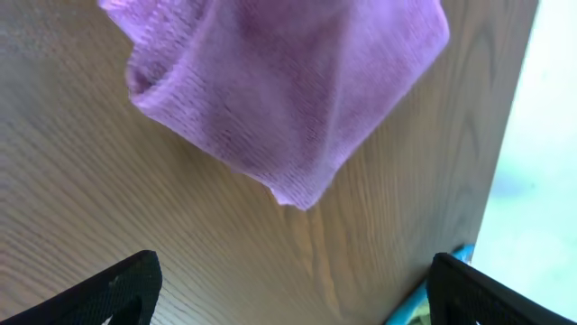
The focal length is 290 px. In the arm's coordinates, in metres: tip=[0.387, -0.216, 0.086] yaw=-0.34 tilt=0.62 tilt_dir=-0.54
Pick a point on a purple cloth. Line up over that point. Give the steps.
Purple cloth: at (280, 100)
Spot straight below the gripper: (189, 145)
Error right in the image ≈ 0.047 m
Error up in the image ≈ 0.023 m
Image right, in the arm's axes = (cos(yaw), sin(yaw)) = (cos(-0.34), sin(-0.34)) = (0.943, -0.333)
Image up, in the arm's axes = (-sin(yaw), cos(yaw)) = (0.333, 0.943)
Move = error right · image right + error up · image up = 0.047 · (0.943, -0.333) + 0.023 · (0.333, 0.943) = (0.052, 0.006) m
Target = tip + move = (0.387, -0.216) + (0.052, 0.006) = (0.439, -0.210) m
Length of the move = √(0.052² + 0.006²) = 0.052 m
Lined up already (within 0.02 m)? 0.052 ≥ 0.02, so no
